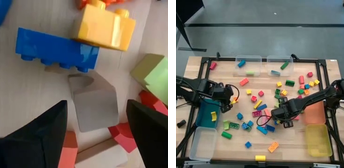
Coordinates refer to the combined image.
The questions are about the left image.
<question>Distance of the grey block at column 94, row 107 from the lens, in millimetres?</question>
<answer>106 millimetres</answer>
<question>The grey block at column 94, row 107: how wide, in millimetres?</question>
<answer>30 millimetres</answer>
